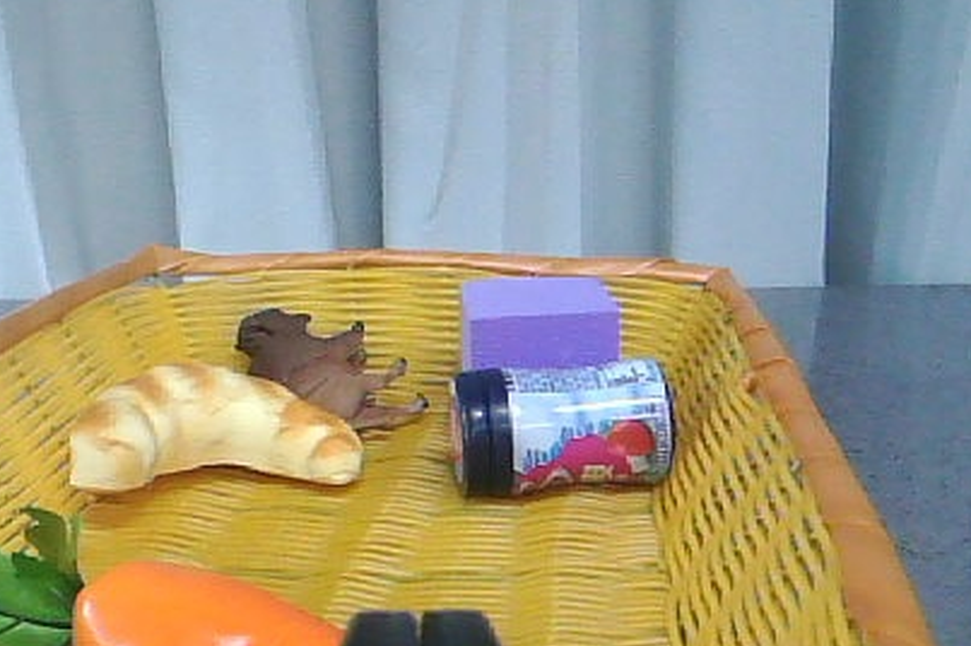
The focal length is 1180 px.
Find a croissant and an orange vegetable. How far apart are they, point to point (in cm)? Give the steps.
Croissant: at (208, 427), depth ≈ 43.4 cm
Orange vegetable: at (203, 620), depth ≈ 29.1 cm
Gap across the image ≈ 5.1 cm
Depth gap = 43.4 - 29.1 = 14.3 cm
Distance = sqrt(gap across the image^2 + depth gap^2) = sqrt(5.1^2 + 14.3^2) = 15.2 cm
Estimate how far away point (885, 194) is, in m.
0.720
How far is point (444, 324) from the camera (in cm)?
54.9
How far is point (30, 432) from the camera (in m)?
0.416
